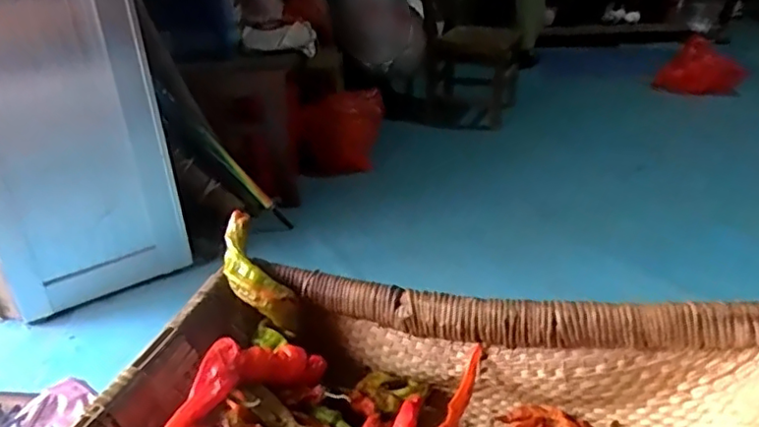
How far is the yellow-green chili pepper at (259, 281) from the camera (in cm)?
62.4
